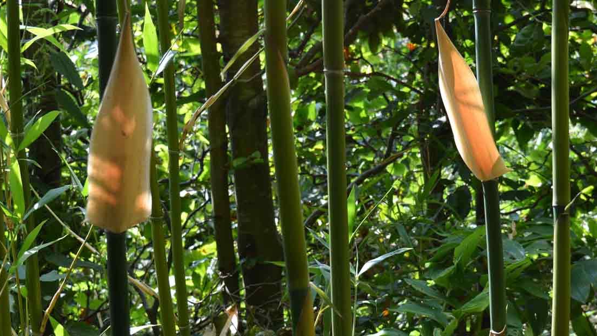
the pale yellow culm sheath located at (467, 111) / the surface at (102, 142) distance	0.56 meters
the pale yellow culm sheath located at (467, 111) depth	1.78 meters
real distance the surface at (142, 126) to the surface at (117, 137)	0.03 meters
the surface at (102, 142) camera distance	1.48 meters
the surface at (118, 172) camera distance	1.49 meters
